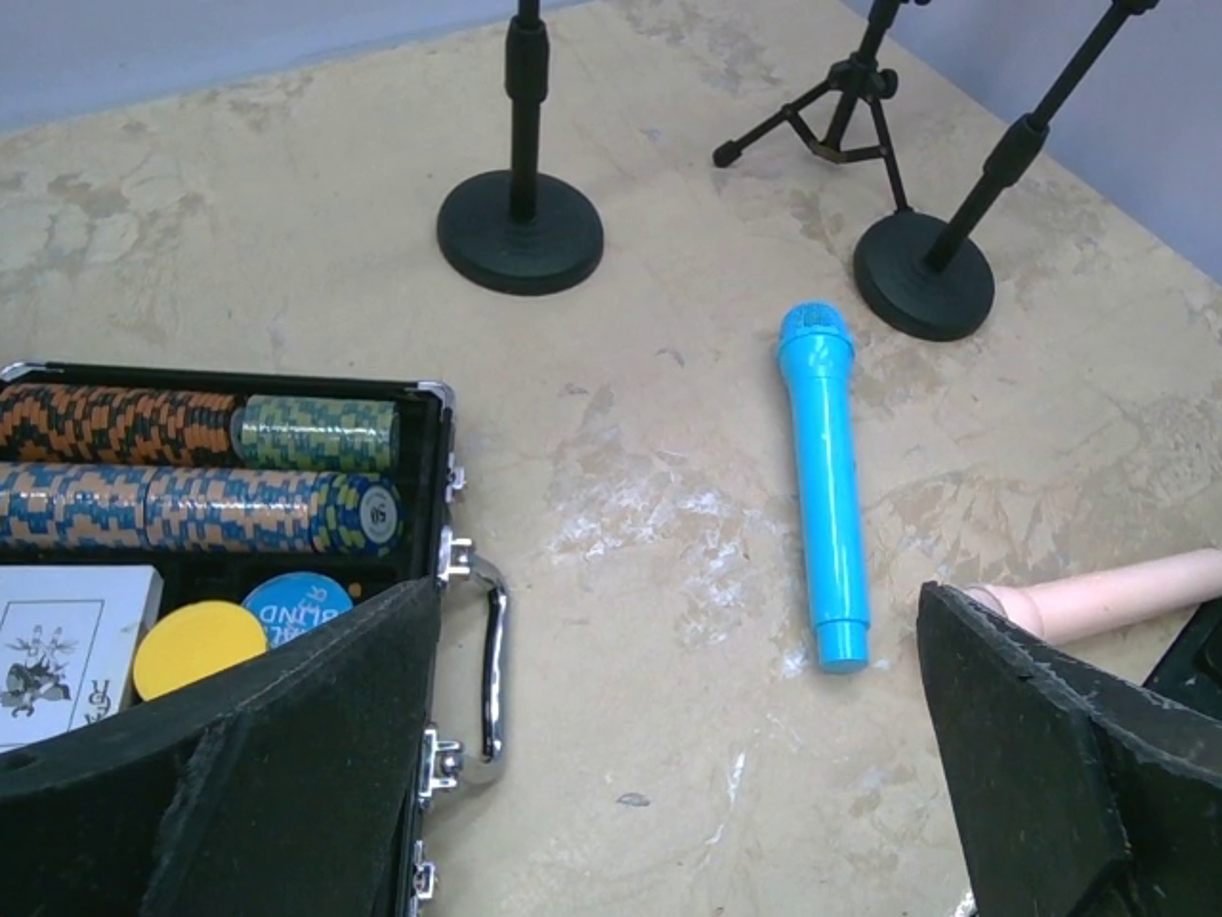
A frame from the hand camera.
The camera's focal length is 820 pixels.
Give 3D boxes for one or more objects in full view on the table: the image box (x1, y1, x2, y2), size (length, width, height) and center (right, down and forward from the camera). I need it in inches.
blue toy microphone: [777, 302, 871, 674]; [8.8, 1.6, 1.8]; [4.8, 0.5, 18.1] in

